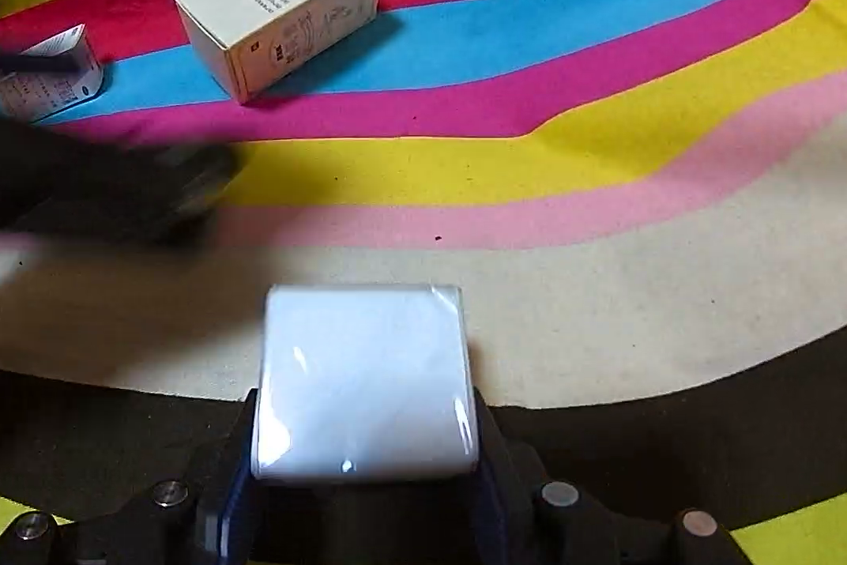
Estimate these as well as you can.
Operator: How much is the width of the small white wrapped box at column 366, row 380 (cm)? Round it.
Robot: 4
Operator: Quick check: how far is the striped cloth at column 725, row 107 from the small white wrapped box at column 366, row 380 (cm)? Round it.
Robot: 16
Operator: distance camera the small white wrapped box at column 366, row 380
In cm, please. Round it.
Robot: 10
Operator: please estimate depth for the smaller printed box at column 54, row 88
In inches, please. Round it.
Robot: 10
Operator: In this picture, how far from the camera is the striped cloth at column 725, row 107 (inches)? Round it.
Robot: 5
